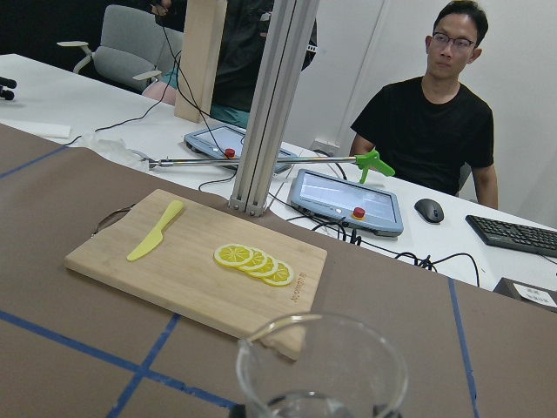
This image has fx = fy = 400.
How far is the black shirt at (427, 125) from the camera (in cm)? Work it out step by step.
Physical span ≈ 43.6 cm
Edges: (390, 84), (462, 163)
Span in the image = √((462 − 390)² + (163 − 84)²) = 107 px
Distance from the camera = focal length × physical span ÷ span in the image = 400 × 43.6 ÷ 107 = 163.0 cm
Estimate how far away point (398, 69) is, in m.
2.39
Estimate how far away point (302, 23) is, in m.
0.59
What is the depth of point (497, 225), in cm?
122.5
